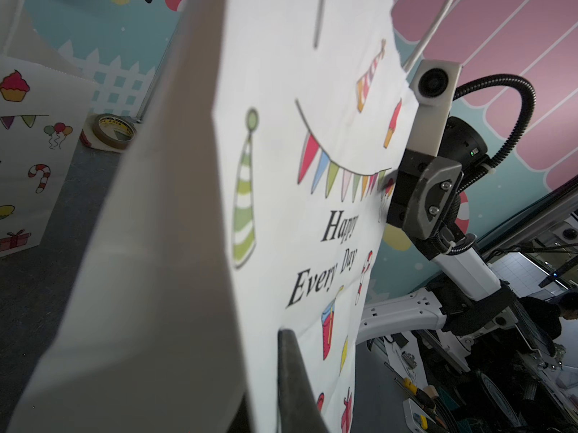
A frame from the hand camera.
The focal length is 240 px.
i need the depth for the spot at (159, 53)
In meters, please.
0.663 m

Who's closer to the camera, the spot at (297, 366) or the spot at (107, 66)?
the spot at (297, 366)

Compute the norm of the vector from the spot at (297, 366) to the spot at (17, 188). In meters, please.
0.364 m

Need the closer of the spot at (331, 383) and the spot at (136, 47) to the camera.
the spot at (331, 383)

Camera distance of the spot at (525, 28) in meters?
0.526 m

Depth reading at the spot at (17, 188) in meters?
0.253 m

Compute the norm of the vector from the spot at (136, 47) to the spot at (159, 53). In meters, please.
0.080 m

